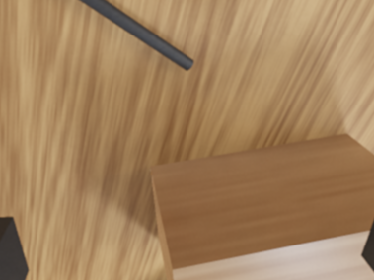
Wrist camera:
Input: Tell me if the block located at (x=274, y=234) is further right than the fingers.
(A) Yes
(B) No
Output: A
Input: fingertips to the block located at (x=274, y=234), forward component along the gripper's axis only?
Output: 0.3 inches
